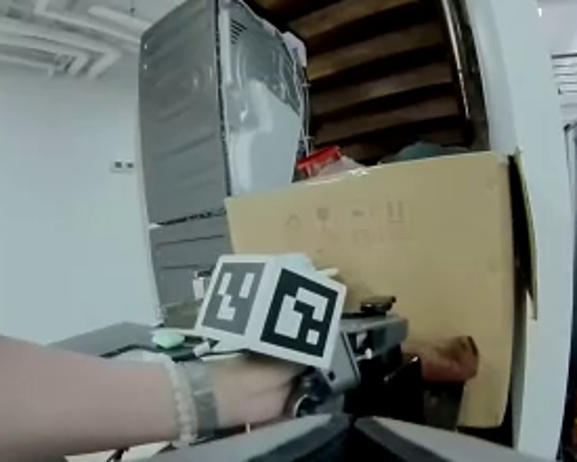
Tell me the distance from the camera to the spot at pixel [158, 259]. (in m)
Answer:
1.27
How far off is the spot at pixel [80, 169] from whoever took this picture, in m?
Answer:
2.40
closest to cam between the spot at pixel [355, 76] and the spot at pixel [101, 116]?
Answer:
spot at pixel [355, 76]
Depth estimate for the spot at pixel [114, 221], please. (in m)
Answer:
2.60
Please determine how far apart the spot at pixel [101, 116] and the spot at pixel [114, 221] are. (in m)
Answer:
0.89
